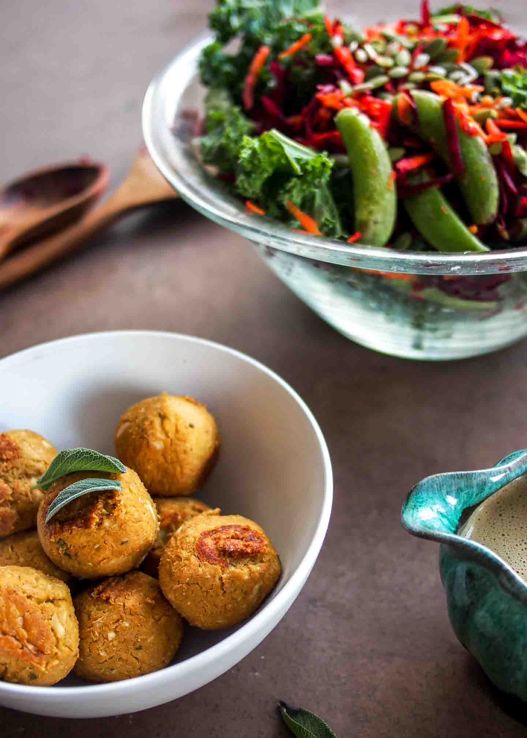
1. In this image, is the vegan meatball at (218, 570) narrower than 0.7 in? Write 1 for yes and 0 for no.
0
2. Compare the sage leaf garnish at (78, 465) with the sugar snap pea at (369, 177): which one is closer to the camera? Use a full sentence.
When the sage leaf garnish at (78, 465) and the sugar snap pea at (369, 177) are compared by distance to the camera, the closer is the sage leaf garnish.
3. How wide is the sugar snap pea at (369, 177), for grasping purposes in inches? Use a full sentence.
The true width of the sugar snap pea at (369, 177) is 0.7 in.
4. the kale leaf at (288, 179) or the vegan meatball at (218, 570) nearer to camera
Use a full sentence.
Weighing the kale leaf at (288, 179) against the vegan meatball at (218, 570) for camera distance, the nearer is the vegan meatball.
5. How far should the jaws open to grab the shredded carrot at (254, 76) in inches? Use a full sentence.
In reality, the shredded carrot at (254, 76) is 0.2 in wide.
